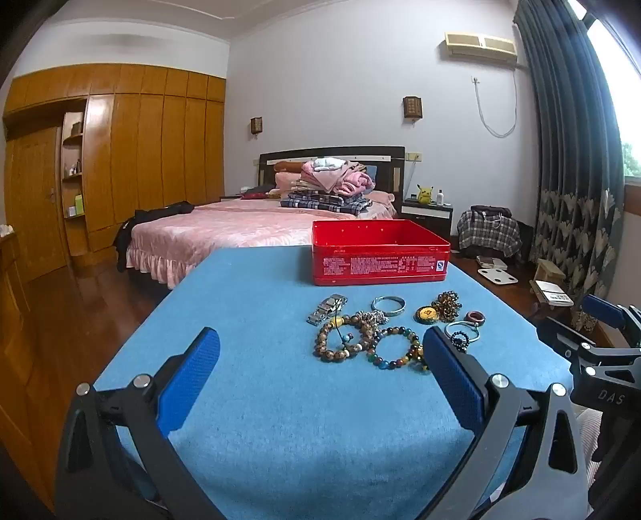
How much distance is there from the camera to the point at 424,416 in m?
0.16

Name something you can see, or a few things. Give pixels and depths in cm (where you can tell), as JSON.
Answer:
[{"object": "bed", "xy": [224, 228]}, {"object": "silver bangle", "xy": [388, 306]}, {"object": "multicolour bead bracelet", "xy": [397, 347]}, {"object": "metal watch", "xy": [327, 308], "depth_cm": 31.5}, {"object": "blue table cloth", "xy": [261, 400], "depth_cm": 18.4}, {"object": "brown bead bracelet", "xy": [339, 340]}]

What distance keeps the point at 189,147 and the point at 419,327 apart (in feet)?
12.31

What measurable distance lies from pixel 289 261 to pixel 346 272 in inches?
6.40

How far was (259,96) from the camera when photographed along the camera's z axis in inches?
113.40

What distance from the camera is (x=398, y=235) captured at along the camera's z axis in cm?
61.0

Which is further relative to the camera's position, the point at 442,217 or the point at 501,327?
the point at 442,217

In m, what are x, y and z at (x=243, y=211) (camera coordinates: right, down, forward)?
(-0.540, -0.356, 1.611)

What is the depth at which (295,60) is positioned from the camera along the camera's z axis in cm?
245.5

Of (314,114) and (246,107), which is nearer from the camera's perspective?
(314,114)

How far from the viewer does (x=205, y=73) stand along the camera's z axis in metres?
2.65

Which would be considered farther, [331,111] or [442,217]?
[331,111]

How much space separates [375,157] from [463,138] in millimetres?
986

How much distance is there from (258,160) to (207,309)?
3.35 metres

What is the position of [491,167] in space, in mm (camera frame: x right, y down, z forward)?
(1692, -948, 1897)

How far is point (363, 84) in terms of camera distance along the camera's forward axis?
2.23 m

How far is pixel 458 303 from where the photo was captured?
0.31 meters

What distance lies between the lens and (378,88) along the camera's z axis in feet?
7.14
